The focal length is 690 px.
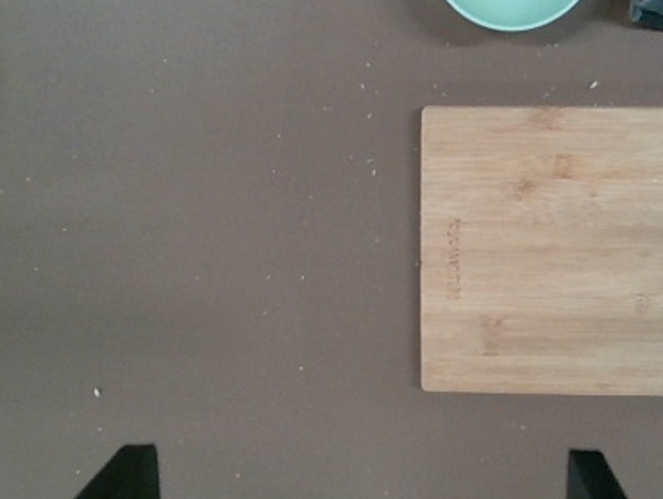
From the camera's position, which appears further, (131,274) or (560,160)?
(131,274)

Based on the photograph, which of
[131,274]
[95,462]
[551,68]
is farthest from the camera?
[95,462]

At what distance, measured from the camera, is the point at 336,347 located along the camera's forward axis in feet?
1.982

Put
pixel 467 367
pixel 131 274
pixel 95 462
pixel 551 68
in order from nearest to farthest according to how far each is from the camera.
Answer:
pixel 551 68, pixel 467 367, pixel 131 274, pixel 95 462

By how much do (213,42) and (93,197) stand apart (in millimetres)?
167

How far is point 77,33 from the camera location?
56.7 centimetres

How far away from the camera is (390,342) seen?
1.950ft

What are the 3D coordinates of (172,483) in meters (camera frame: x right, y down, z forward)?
(-0.144, 0.215, 0.669)

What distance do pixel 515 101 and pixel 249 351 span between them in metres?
0.310

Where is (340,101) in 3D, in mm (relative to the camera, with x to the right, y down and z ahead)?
(8, -117, 545)

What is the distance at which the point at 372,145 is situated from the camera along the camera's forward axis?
55.1 cm

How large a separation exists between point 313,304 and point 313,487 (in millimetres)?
177

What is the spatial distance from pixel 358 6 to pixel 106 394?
1.332 ft

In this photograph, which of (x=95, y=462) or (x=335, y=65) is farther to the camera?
(x=95, y=462)

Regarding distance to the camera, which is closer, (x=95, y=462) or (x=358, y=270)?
(x=358, y=270)

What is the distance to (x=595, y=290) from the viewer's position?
538mm

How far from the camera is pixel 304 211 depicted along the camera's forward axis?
1.888ft

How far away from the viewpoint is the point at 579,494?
0.434ft

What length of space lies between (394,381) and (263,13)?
32.3 cm

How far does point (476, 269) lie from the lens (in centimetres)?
55.0

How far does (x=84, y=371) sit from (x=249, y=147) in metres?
0.256

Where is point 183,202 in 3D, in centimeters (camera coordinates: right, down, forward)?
(-12.1, -3.9, 59.1)

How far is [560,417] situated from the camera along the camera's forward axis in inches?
23.10
